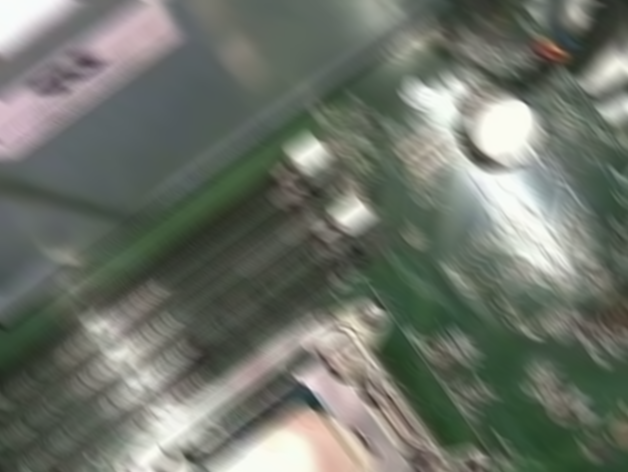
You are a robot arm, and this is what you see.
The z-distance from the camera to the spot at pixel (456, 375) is 196mm.
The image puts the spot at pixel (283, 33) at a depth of 124mm.
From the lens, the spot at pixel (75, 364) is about 187mm away.
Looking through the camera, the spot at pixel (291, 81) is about 165mm away.
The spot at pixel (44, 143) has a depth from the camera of 94mm.
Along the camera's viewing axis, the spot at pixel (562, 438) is 197mm out.
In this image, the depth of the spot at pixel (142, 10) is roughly 78mm.
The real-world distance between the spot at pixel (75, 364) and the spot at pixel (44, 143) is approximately 111mm.
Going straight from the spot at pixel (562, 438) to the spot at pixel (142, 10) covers 179mm.
